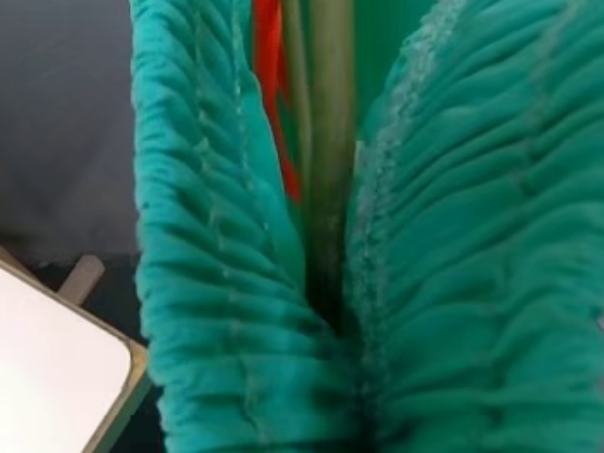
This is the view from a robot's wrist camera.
### What's the depth of point (321, 196) in this frame? No need to be exact.
Approximately 9 centimeters

### Depth reading at point (474, 421)? No need to be exact.
Approximately 7 centimeters

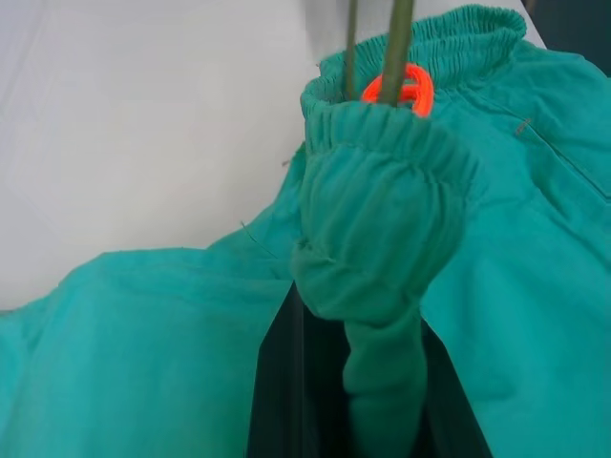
### What's the depth of point (573, 214) in this frame? No need to be exact.
Approximately 12 centimeters

### Depth reading at point (209, 135)? No need to be exact.
Approximately 22 centimeters

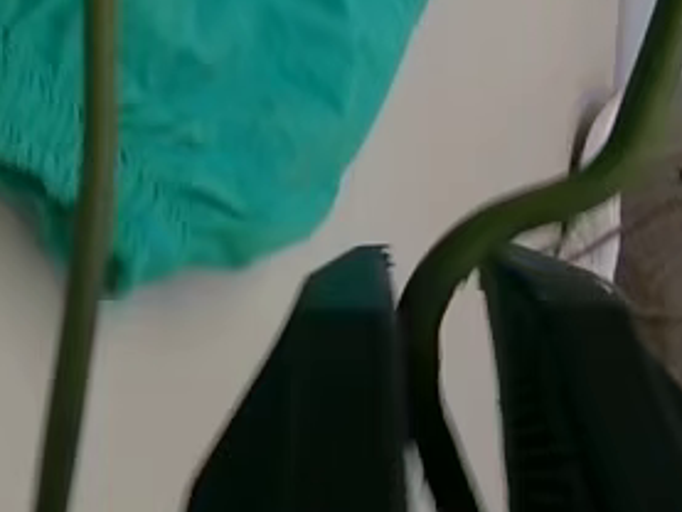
### What's the depth of point (680, 272) in this frame? No need to be exact.
Approximately 54 centimeters

### Depth reading at point (153, 11)? No need to be exact.
Approximately 23 centimeters

